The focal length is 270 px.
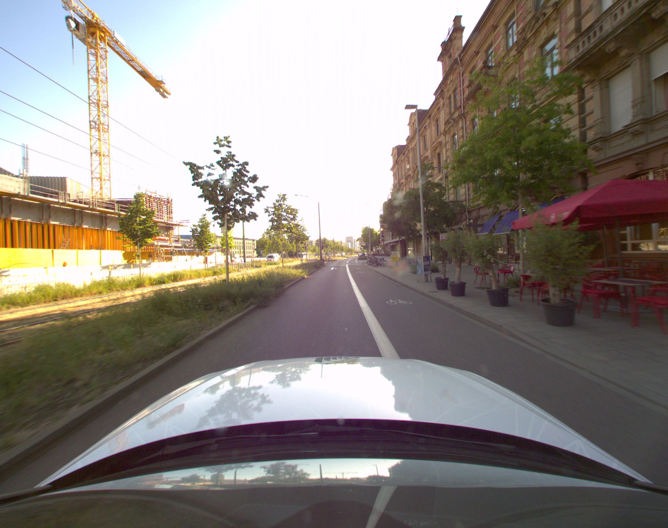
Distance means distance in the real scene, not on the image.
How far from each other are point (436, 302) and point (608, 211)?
469 cm

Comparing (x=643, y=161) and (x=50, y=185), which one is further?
(x=50, y=185)

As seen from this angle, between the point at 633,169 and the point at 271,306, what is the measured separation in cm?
1344

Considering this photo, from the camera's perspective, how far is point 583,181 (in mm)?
11812

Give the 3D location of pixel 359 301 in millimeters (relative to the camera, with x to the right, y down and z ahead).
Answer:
(852, 1211, 9101)

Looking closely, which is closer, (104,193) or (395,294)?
(395,294)

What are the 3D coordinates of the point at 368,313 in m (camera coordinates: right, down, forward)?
(0.91, 1.28, 7.27)

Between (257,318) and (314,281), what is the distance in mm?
9432

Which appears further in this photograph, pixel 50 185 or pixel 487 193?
pixel 50 185

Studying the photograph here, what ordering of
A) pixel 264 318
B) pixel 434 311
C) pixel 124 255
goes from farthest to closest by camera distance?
1. pixel 124 255
2. pixel 434 311
3. pixel 264 318

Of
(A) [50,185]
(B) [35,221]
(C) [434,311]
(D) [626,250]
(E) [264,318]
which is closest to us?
(E) [264,318]

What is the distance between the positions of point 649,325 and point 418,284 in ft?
25.4

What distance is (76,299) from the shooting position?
12310 mm

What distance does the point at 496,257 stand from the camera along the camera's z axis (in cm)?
733

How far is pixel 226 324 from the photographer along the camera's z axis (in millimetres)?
5803

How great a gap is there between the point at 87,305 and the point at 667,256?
20.2 m

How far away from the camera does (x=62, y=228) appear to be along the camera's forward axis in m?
29.1

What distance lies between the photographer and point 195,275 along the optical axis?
2348 centimetres

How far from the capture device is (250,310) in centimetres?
741

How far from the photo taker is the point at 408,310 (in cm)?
739

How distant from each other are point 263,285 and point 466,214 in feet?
61.1

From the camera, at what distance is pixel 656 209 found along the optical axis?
15.3 feet

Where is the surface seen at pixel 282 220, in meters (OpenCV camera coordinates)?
(-3.70, -3.08, 19.56)
